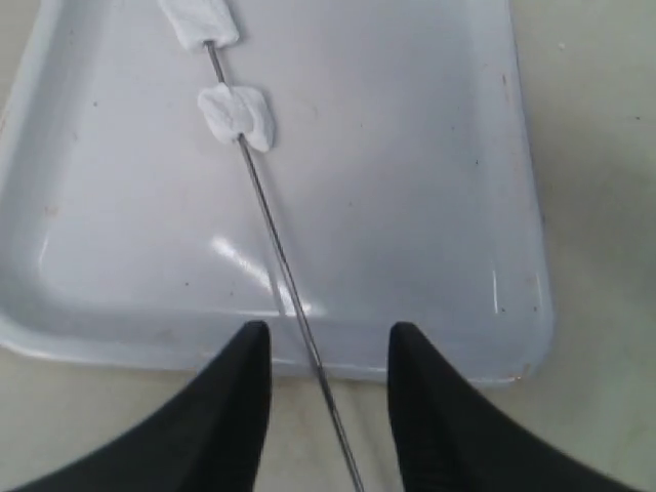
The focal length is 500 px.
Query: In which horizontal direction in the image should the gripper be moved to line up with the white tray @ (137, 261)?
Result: Left
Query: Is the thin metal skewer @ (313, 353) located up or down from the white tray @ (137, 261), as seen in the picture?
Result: Down
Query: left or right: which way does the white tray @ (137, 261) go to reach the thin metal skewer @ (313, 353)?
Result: Right
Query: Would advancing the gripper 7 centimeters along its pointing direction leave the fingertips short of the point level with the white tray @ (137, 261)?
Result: Nope
